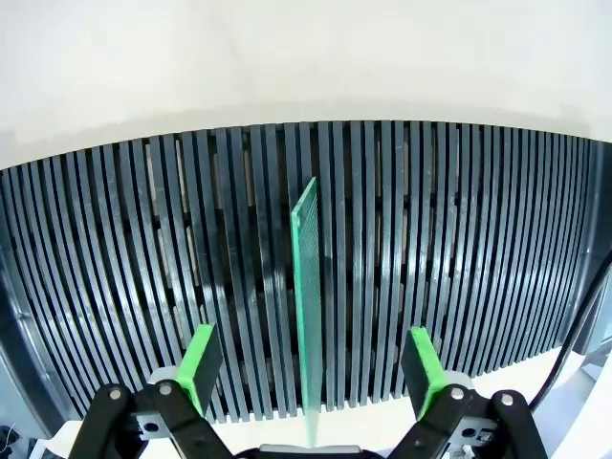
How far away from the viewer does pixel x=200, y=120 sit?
165mm.

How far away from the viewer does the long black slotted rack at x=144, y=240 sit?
161mm.

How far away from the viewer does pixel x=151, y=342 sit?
175mm.

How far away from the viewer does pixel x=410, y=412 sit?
251mm.

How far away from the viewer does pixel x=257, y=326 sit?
182mm.

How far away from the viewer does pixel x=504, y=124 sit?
190mm.

